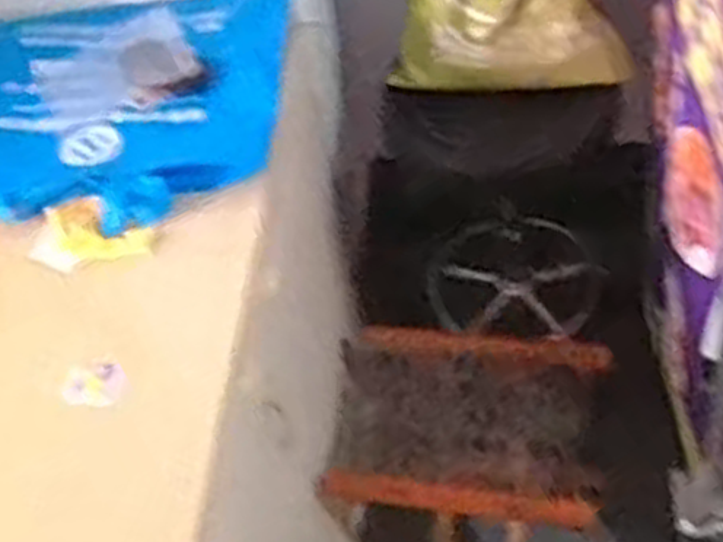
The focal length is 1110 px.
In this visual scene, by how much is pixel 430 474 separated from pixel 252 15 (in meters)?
0.606

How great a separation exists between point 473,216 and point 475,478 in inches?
19.58

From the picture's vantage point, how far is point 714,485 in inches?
56.09

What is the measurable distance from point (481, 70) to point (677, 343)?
1.410 ft

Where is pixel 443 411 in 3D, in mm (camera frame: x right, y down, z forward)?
(107, 180, 1422)

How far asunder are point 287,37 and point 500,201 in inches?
21.10

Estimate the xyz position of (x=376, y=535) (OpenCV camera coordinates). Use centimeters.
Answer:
(2.5, 38.3, 163.0)

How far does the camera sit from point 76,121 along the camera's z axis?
1.252 meters

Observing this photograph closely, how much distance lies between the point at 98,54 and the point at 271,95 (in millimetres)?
223

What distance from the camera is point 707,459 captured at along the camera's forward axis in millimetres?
1413

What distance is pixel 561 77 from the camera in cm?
135.3

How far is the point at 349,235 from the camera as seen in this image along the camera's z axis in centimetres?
165.6

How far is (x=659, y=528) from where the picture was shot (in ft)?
5.084

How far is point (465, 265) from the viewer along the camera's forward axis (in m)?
1.779

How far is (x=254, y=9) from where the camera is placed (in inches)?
52.04

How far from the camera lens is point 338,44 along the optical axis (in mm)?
1618

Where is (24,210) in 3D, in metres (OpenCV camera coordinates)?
(-0.343, -0.063, 1.182)

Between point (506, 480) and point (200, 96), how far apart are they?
0.602m
